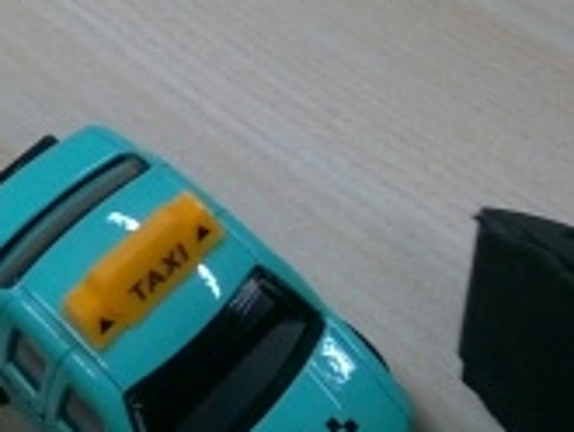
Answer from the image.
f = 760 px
Measured from the camera, the farther of the teal toy taxi at <172, 364> and the spot at <440, 81> is the spot at <440, 81>.
As the crow flies, the teal toy taxi at <172, 364> to the spot at <433, 339> is 4.8 cm.
Along the camera's viewing axis, the spot at <238, 270> is 9.8 cm out.
Out of the spot at <304, 290> and the spot at <433, 339>, the one further from the camera is the spot at <433, 339>.
